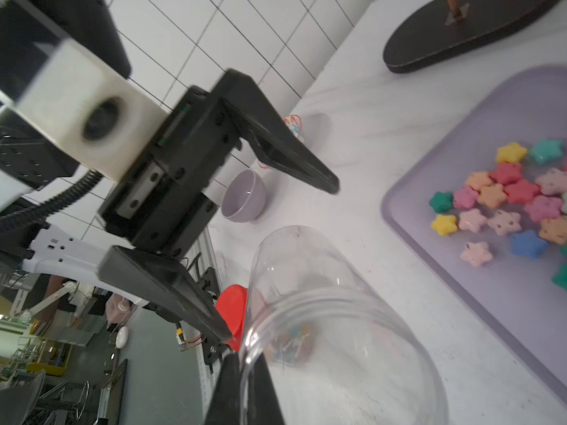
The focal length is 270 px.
> the candies near x=560, y=209 vs point x=90, y=118, which is further away
The candies near x=560, y=209
> Please tell me the depth of point x=459, y=398 as seen from the camera. A rough figure will do.
Approx. 10 in
> How distant is point x=90, y=118 from the candies near x=560, y=209? A rough figure will do.
Approx. 14 in
> how far away is point x=327, y=100 from point x=154, y=149
A rough figure will do.
Approx. 21 in
